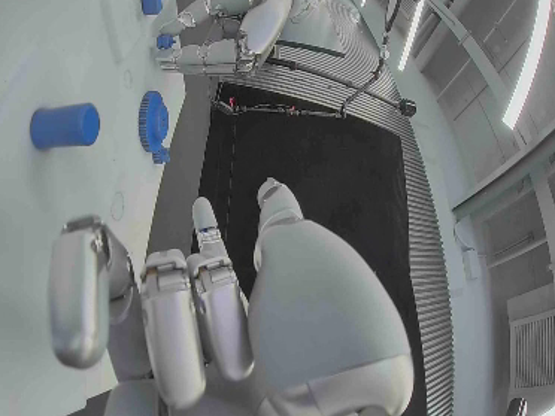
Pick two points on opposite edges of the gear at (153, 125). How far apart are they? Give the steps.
True size ≈ 6.6 cm
Edge pixels: (153, 91), (153, 157)
Size in pixels = 157 - 91 = 66 px
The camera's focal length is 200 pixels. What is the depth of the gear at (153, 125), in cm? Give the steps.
Depth = focal length · true size / size in pixels = 200 · 6.6 / 66 = 20.0 cm
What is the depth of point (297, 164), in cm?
107.4
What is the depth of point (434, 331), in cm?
114.3
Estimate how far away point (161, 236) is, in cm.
31.8
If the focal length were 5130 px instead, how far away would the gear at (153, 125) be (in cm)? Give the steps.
Depth = focal length · true size / size in pixels = 5130 · 6.6 / 66 = 513.0 cm
